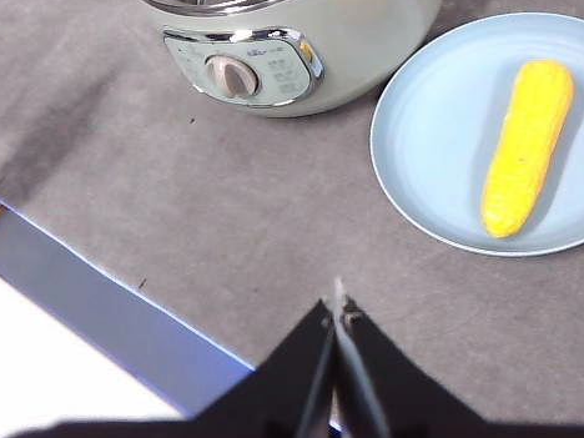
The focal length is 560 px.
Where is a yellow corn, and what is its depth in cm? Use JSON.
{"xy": [542, 97], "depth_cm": 37.8}
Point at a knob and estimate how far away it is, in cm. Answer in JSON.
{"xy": [231, 74], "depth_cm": 40.1}
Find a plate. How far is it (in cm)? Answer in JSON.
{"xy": [436, 124], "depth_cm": 43.6}
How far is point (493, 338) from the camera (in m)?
0.356
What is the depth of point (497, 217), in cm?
36.2
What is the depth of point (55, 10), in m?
0.662
